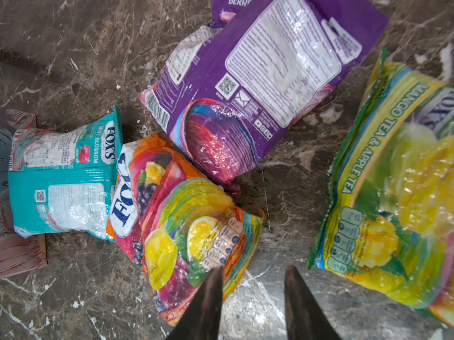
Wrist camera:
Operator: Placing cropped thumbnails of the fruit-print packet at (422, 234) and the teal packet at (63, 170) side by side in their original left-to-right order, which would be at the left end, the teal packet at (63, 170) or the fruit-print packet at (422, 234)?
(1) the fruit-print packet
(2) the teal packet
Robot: (2) the teal packet
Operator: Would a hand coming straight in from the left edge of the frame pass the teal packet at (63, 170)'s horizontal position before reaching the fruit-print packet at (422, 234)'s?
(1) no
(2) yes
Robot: (2) yes
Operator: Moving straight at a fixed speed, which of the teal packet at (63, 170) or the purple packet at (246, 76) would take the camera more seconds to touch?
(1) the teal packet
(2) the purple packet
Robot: (1) the teal packet
